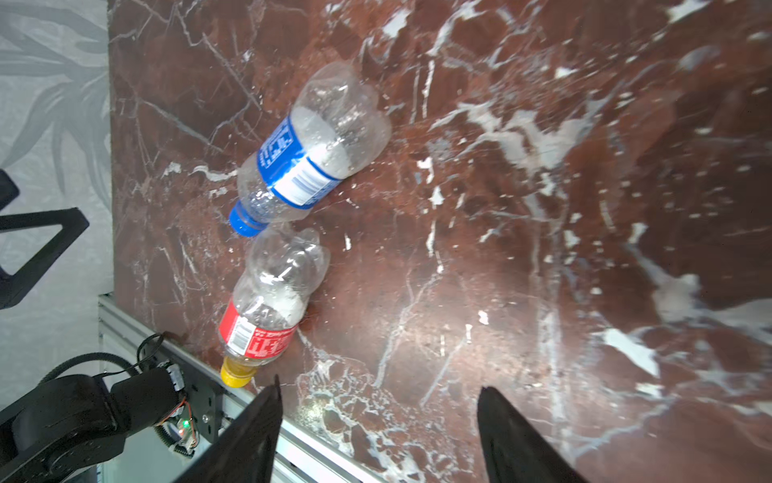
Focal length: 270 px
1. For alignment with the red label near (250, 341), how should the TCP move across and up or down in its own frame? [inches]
3.8 in left, 2.9 in down
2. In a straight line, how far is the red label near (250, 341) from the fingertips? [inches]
approx. 6.2 in
